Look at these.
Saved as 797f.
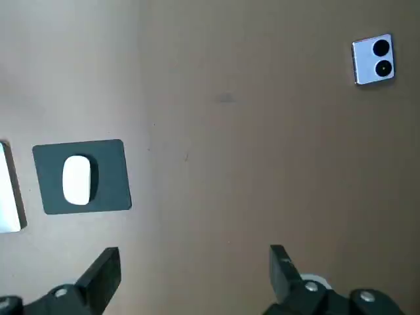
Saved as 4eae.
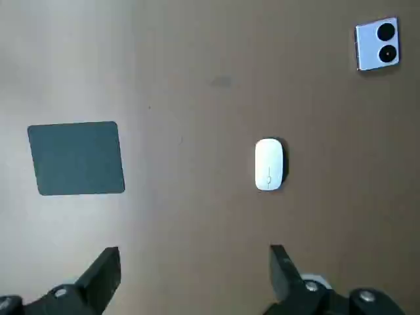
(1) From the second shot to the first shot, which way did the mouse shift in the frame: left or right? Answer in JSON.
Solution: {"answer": "left"}
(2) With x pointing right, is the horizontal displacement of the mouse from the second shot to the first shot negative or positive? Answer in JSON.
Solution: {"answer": "negative"}
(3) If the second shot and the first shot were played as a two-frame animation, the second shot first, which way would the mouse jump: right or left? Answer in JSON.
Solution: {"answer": "left"}
